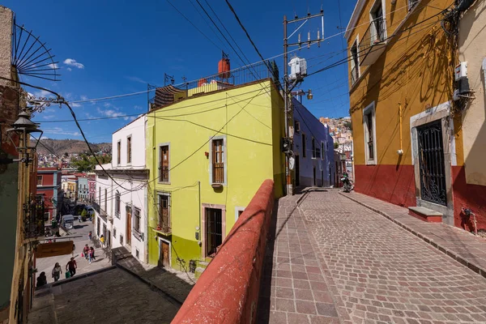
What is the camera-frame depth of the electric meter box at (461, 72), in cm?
444.5
